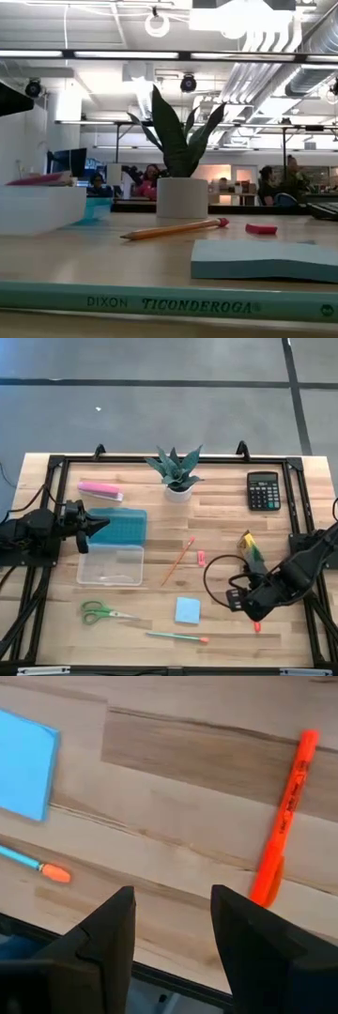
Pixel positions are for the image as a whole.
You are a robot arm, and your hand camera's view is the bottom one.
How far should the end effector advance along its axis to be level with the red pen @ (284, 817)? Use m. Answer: 0.106 meters
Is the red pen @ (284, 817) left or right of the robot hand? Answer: right
